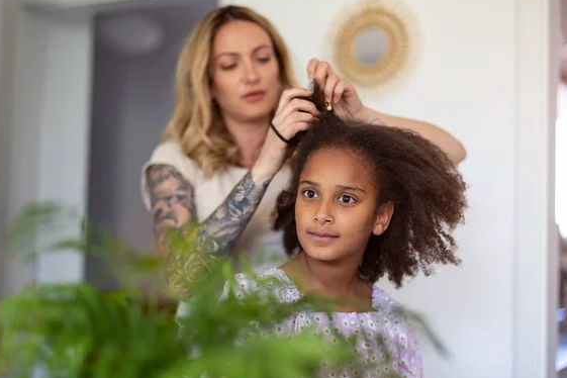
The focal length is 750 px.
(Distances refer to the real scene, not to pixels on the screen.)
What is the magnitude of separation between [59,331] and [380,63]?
1231 millimetres

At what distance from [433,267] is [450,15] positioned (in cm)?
59

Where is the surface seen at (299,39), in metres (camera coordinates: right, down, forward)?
(0.04, -0.35, 1.79)

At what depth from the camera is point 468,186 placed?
154 centimetres

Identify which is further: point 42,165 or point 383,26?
point 42,165

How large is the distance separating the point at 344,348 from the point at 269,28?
1188mm

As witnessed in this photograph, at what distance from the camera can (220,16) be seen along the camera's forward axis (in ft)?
5.31

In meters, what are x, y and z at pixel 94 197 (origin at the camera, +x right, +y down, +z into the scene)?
(-0.76, 0.03, 3.04)

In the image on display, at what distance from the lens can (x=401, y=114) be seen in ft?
5.39

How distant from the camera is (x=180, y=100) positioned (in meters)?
1.65

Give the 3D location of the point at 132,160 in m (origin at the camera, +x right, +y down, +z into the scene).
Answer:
(-0.62, -0.12, 3.12)

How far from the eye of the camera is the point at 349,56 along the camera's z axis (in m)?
1.71

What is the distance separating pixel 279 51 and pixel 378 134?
457mm

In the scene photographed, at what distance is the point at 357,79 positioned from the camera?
5.53 ft

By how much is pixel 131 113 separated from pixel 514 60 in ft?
6.42

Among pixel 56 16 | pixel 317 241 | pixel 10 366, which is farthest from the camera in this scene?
pixel 56 16

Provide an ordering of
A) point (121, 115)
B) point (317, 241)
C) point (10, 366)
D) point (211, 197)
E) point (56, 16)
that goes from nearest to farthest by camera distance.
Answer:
point (10, 366) → point (317, 241) → point (211, 197) → point (56, 16) → point (121, 115)

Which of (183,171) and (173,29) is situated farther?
(173,29)

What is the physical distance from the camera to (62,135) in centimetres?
245

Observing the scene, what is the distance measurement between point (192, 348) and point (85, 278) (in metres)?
2.07

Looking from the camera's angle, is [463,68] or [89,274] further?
[89,274]

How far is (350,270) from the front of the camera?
1.27m

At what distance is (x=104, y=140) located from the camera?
10.1 ft
